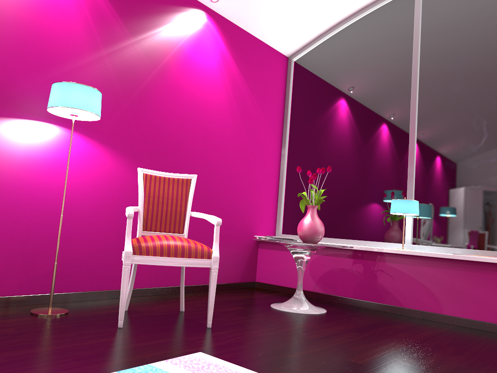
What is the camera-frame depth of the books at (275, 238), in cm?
328.2
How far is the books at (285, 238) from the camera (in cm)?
328.3
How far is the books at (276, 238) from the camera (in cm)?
332.0
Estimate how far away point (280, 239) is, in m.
3.28
